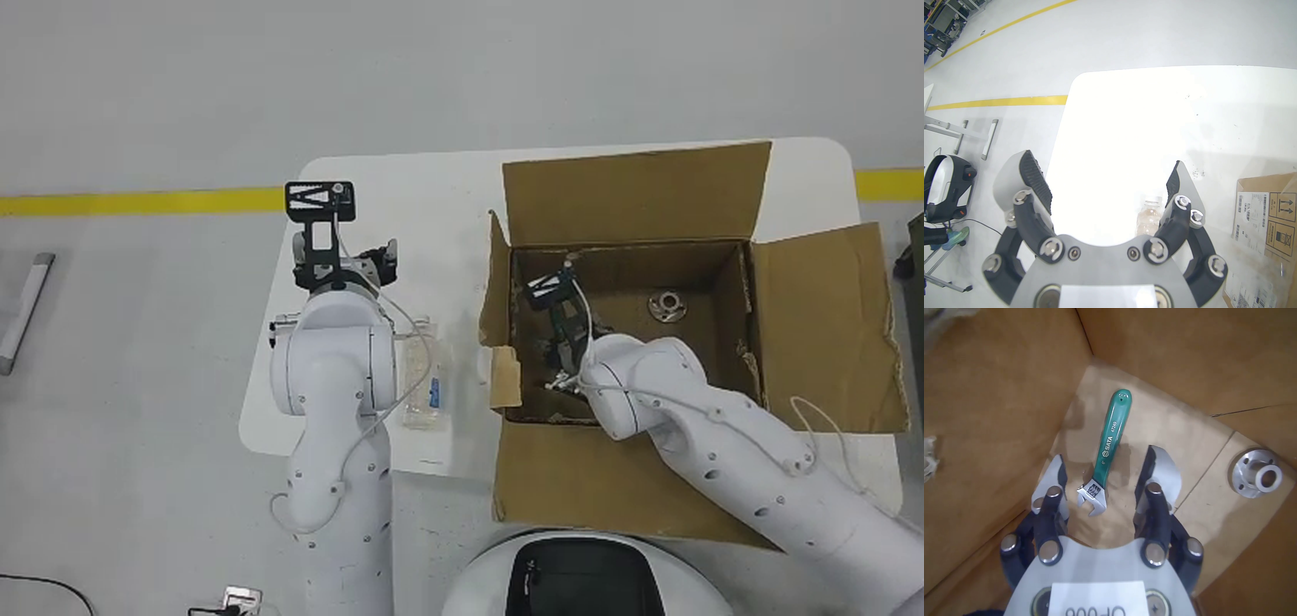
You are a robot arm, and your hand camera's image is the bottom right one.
Prompt: So how far away from us is the metal flange at (1255, 474) in this picture, in centimeters? Just the number.
Response: 13.3

Prompt: Q: distance between the metal flange at (1255, 474) and the surface at (1112, 485), in centimeters? Just the number.
Response: 15.4

Prompt: The green-handled wrench at (1115, 424) is how far from the camera, in centimeters? Just the number.
Response: 15.0

Prompt: How much extra distance from the camera does the surface at (1214, 575) have compared with the surface at (1080, 354), in centimeters? Just the number.
Response: 6.7

Prompt: Could you estimate how far the surface at (1101, 342) is from the camera, in centimeters? Just the number.
Response: 11.4

Prompt: Of the surface at (1072, 350) and the surface at (1190, 474), which one is farther from the camera?
Response: surface at (1190, 474)

Prompt: Let me know the depth of the surface at (1112, 485). [centimeters] Just the number.
Response: 17.5

